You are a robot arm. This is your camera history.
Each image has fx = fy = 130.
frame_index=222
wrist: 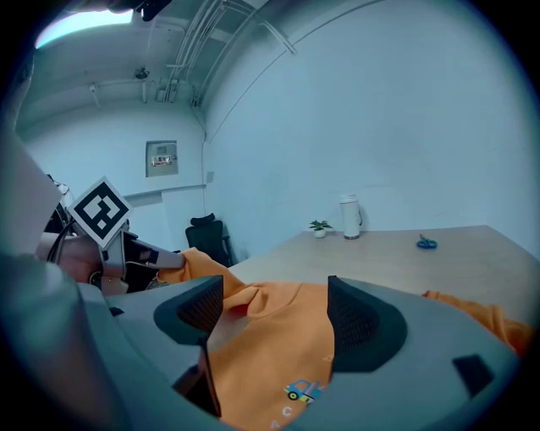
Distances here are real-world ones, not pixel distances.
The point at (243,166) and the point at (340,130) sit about 89.3 cm from each other.
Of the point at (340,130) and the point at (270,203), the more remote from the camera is the point at (270,203).
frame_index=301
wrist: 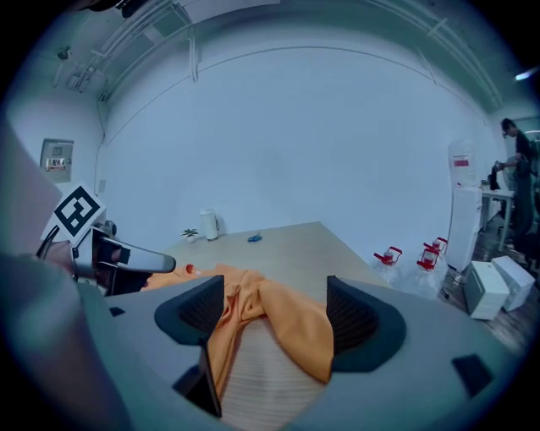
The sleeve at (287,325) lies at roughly 15.8 cm from the camera.
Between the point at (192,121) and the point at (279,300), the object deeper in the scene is the point at (192,121).
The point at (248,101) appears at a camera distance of 67.5 cm.
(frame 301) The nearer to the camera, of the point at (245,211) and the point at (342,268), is the point at (342,268).
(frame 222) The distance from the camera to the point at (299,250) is 52.6 cm.
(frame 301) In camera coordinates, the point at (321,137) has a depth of 67.8 cm.
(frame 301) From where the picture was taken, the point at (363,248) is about 76.6 cm away.
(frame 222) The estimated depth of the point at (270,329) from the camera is 17.0 cm.
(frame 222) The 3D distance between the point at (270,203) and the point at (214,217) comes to 107.0 cm.
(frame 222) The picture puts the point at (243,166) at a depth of 117.6 cm.
